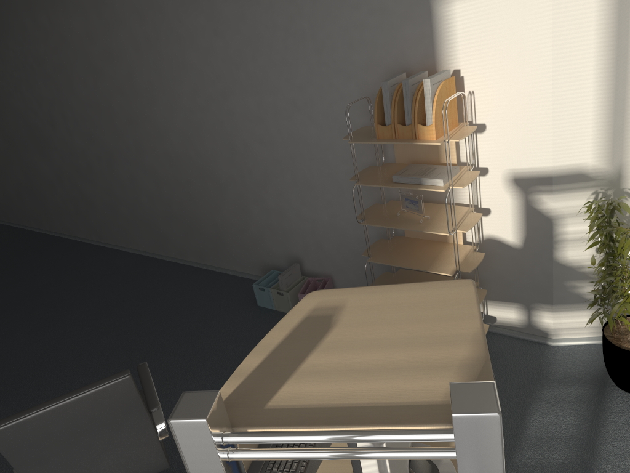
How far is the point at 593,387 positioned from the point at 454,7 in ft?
6.94

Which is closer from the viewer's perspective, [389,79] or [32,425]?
[32,425]

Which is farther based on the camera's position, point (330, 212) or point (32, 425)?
point (330, 212)

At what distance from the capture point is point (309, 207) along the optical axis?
3.99 m

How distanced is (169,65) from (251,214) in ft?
4.29

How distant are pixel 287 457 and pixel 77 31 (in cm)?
478

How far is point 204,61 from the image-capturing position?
3971 mm

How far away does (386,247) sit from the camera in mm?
3413

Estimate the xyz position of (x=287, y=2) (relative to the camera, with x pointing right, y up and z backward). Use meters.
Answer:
(-0.17, 1.43, -3.34)

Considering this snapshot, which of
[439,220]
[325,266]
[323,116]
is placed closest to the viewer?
[439,220]

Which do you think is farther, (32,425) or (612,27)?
(612,27)

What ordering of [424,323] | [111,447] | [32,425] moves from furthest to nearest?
[111,447] > [32,425] > [424,323]

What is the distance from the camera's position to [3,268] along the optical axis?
6060 mm

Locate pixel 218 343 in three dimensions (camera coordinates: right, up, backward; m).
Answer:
(-0.70, -0.77, -3.93)

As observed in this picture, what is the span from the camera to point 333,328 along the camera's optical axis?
1235 millimetres

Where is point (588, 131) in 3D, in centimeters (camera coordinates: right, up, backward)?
(136, 52, -272)

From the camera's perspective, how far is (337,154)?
143 inches

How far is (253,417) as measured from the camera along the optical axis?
102 centimetres

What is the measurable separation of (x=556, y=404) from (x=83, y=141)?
188 inches

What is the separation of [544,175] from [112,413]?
2.35 m

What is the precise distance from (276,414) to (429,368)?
30 centimetres

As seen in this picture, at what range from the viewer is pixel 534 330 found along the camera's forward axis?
131 inches

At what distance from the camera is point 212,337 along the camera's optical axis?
402 cm
